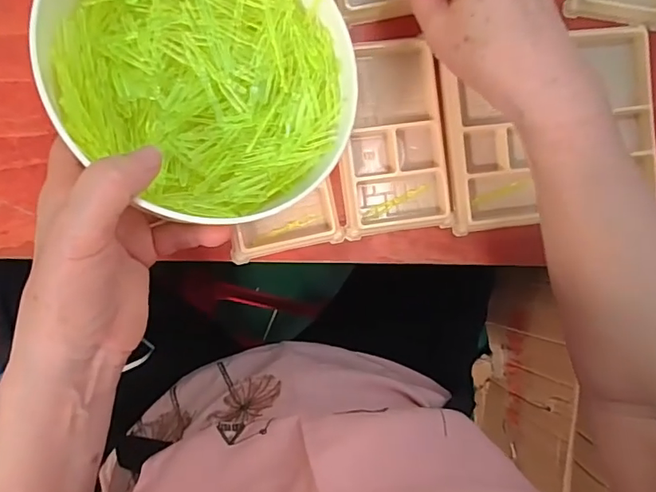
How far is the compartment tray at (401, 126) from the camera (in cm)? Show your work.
Edges: (378, 42), (399, 231)
Actual span ≈ 13.7 cm
Span in pixels = √((399 − 378)² + (231 − 42)²) = 190 px
Focal length ≈ 510 px
Depth = focal length × actual span ÷ span in pixels = 510 × 13.7 ÷ 190 = 36.8 cm
